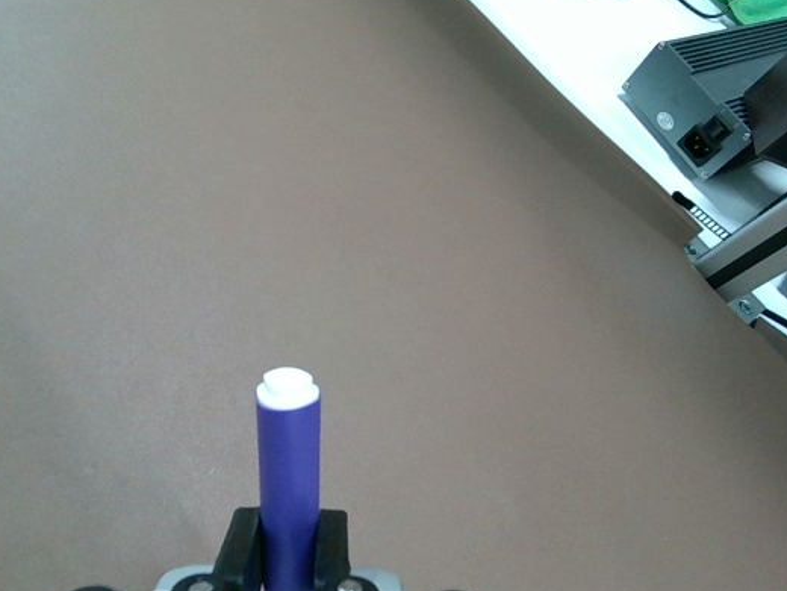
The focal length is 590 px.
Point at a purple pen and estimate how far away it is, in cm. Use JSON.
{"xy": [288, 397], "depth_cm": 14.5}
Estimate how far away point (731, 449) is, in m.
0.372
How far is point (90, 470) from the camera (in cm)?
27.5
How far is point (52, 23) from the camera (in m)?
0.399
